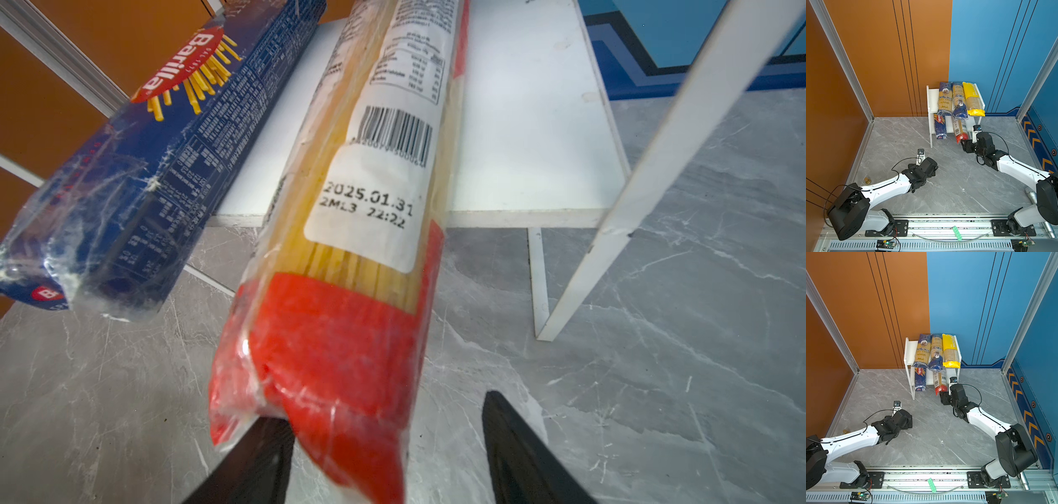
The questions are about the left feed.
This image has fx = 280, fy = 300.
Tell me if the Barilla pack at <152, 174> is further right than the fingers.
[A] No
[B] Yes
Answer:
[A]
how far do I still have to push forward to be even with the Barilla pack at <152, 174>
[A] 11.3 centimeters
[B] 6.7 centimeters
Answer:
[B]
